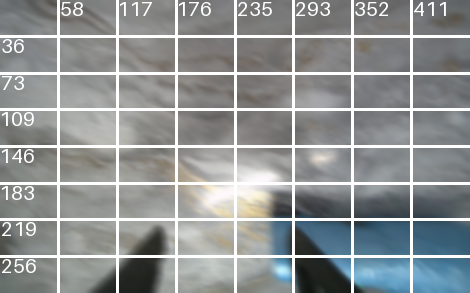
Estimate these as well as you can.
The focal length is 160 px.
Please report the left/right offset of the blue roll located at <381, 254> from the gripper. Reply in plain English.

The side offset from the fingertips to the blue roll located at <381, 254> works out to 85 mm to the right.

